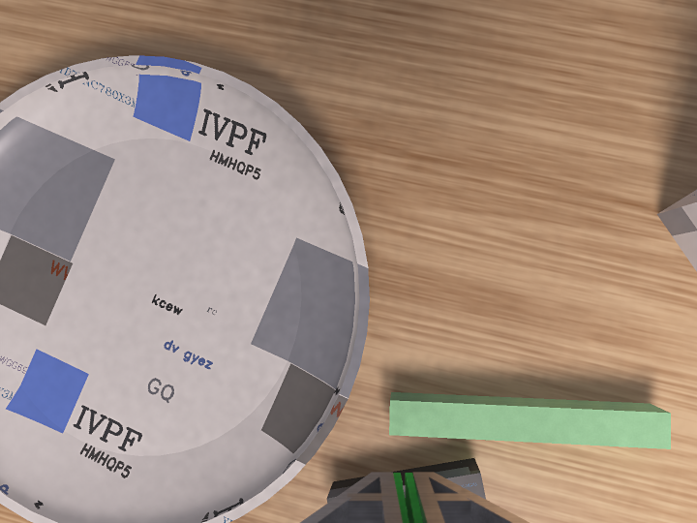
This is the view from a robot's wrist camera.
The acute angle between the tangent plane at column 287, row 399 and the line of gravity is 67°.
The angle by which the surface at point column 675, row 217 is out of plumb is 0°.
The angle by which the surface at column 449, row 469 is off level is 90°.
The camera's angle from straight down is 6°.
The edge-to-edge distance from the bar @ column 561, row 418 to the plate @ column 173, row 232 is 2 centimetres.
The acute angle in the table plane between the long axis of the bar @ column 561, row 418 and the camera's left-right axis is 2°.
